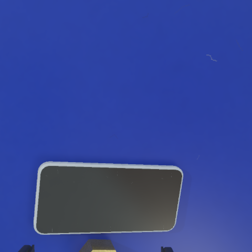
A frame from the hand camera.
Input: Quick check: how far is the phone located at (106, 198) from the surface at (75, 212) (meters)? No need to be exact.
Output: 0.03m
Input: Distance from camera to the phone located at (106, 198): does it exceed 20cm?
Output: Yes
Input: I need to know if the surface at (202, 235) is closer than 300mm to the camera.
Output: No
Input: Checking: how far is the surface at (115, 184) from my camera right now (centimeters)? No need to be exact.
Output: 34cm
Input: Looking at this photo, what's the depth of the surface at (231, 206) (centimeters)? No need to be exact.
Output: 39cm
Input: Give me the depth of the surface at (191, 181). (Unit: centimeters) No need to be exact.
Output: 37cm
